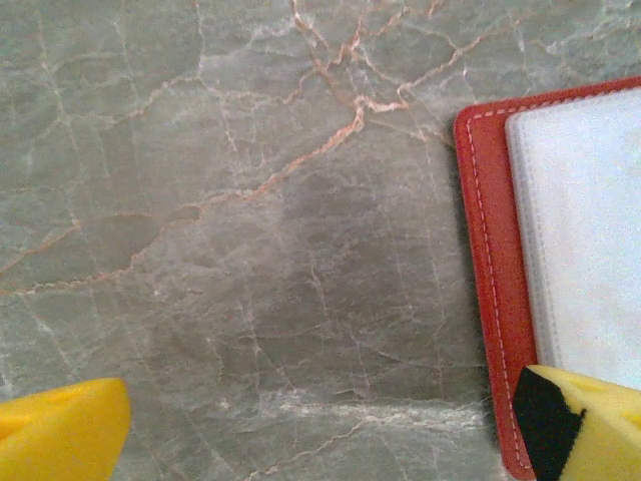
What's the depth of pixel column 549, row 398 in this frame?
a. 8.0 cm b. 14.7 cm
a
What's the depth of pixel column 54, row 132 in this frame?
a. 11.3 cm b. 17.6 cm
a
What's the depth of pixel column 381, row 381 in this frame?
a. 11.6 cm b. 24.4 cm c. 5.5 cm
a
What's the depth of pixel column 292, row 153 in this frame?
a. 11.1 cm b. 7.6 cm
a
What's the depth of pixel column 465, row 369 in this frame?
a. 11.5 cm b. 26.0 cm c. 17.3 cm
a
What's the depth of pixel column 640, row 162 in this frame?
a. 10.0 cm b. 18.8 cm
a
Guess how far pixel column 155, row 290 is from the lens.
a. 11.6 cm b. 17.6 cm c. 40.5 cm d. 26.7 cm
a
